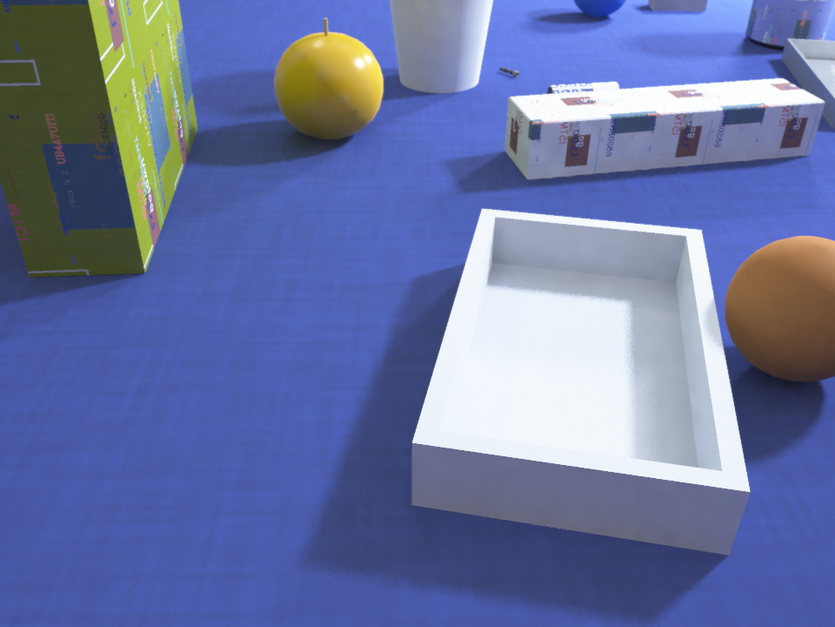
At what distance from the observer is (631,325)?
0.353 metres

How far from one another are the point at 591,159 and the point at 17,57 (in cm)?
30.7

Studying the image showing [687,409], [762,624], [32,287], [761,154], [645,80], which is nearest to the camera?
[762,624]

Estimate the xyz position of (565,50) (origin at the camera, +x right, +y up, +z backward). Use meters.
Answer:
(0.128, 0.226, -0.701)

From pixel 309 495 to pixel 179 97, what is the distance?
30.6 centimetres

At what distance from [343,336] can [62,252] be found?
5.62 inches

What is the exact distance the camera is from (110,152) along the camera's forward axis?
0.355m

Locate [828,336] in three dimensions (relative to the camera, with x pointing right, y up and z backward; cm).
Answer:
(14.8, -0.8, -29.2)

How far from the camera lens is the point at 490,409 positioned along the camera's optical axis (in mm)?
306

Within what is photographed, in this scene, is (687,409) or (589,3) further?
(589,3)

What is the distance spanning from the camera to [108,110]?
0.345m

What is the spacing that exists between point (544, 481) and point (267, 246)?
217mm

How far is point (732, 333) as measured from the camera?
320mm

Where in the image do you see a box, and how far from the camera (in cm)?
[659,127], 48.1 cm

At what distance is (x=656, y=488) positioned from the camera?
24.5cm

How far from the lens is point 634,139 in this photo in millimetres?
482

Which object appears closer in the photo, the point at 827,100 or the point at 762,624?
the point at 762,624

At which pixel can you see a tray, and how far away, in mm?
(584, 380), 321 mm

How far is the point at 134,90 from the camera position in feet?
1.260
